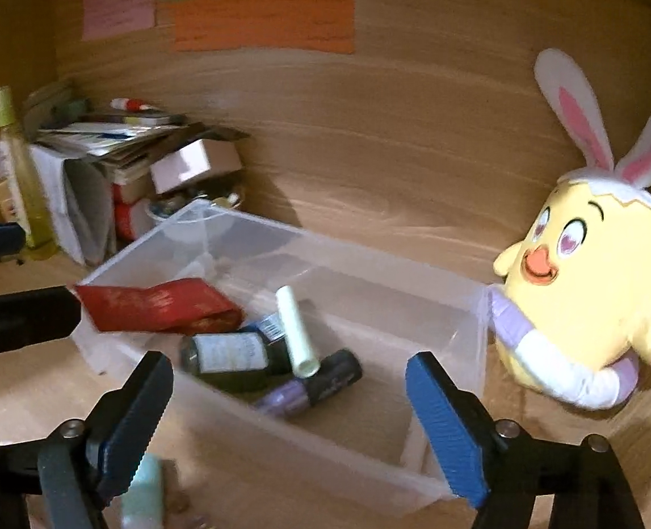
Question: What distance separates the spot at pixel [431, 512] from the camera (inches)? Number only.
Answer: 6.8

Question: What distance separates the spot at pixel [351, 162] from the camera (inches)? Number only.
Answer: 13.6

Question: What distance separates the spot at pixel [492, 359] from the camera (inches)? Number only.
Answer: 11.0

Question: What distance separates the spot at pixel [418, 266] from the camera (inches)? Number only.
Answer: 10.0

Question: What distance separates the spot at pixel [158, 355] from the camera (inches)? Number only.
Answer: 3.9

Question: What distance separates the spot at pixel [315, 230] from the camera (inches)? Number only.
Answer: 15.7

